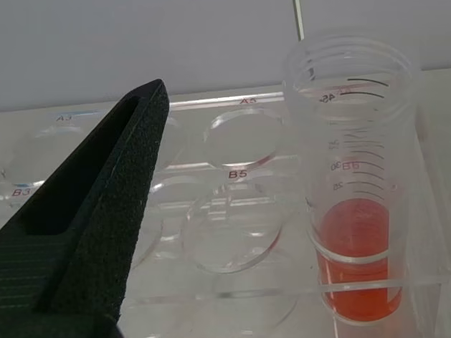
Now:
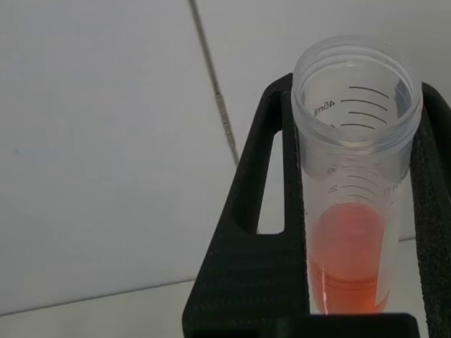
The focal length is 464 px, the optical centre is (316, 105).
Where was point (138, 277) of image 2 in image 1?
[130, 73]
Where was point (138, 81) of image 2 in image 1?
out of view
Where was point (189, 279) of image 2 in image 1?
[198, 87]
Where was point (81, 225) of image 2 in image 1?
out of view
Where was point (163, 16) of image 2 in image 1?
out of view
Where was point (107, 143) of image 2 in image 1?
out of view
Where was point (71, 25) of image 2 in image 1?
out of view
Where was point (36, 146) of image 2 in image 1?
out of view
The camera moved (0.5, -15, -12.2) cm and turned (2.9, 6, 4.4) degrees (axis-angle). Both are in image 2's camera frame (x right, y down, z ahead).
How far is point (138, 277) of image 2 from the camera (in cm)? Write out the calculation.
Same point in image 1: (130, 73)
Lens distortion: small
Corrected for the turn = (130, 73) rotated by (-2.9, -6, -4.4) degrees = (70, 112)
Parallax in y = 112 - 277 = -165 px
Pixels from centre = 112 - 105 = 7 px
Depth = (focal length * move down - pixels from centre * move ahead) / parallax = (464 * (-15) - 7 * (-12.2)) / (-165) = (-6960 - (-85.4)) / (-165) = -6874.6 / (-165) = 41.7 cm
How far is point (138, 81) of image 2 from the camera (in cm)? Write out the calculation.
Same point in image 1: out of view, so can't triangulate
Depth: about 28.3 cm
